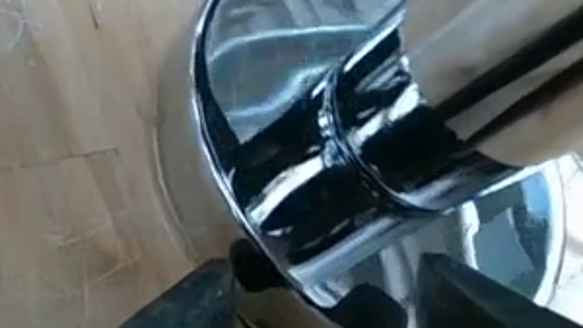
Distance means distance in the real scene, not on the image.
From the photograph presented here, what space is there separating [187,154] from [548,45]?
0.062 m

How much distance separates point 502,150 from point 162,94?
0.219ft

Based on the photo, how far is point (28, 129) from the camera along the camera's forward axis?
0.112 metres

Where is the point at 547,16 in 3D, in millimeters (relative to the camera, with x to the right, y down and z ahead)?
(30, -17, 75)

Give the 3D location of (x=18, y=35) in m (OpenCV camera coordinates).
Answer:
(-0.053, -0.025, 0.120)

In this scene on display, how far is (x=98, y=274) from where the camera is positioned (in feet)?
0.338

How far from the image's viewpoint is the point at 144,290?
0.106 m

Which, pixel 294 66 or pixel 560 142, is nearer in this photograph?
pixel 560 142

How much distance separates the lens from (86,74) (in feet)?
0.396

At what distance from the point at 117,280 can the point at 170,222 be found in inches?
0.58

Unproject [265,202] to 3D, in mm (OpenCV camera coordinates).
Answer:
(-4, 7, 104)

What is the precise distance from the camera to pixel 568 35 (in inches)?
2.91

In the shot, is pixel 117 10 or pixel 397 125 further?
pixel 117 10

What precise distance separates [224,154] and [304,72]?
0.085 ft

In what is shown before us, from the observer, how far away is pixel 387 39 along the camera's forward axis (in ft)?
0.311

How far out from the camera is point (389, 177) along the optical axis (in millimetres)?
96

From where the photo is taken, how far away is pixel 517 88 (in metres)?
0.081

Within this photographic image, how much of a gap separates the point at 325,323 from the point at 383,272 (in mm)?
15

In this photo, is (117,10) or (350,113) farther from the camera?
(117,10)

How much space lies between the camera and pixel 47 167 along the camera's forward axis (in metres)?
0.108

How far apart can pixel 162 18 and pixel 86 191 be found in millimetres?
47
